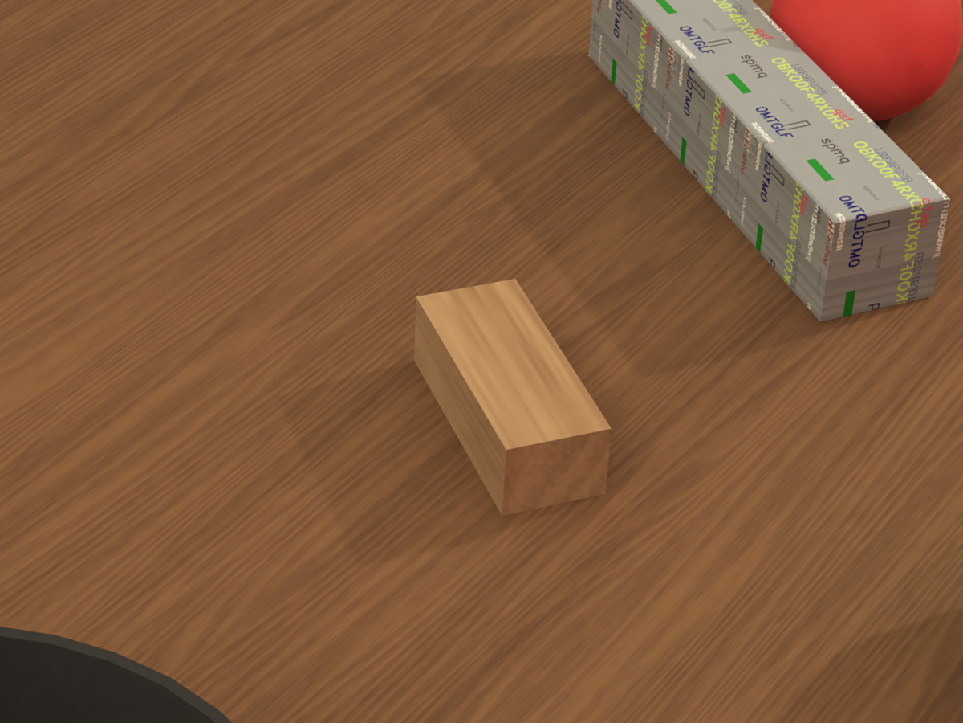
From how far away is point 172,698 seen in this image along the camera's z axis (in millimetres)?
572

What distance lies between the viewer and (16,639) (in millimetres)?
582

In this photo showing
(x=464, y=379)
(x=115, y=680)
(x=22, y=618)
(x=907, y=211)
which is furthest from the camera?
(x=907, y=211)

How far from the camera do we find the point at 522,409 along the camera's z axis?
770 mm

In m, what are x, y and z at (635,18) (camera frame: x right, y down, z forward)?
(0.056, -0.123, 0.936)

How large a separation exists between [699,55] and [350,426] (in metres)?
0.20

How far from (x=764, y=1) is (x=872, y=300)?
0.21 m

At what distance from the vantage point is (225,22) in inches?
39.08

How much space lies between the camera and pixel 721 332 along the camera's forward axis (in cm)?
84.7

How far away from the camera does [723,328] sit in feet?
2.78

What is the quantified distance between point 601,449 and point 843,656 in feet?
0.31

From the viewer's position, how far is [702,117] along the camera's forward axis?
90.2 cm

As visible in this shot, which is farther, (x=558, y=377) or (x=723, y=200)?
(x=723, y=200)

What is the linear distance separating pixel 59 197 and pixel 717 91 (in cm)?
22.8

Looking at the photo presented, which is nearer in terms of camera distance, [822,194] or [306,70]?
[822,194]

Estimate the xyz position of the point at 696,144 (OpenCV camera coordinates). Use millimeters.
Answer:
(75, -76, 911)

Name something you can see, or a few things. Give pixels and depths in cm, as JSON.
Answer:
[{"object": "block", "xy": [511, 397], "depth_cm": 77.4}]

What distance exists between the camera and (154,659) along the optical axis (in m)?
0.71
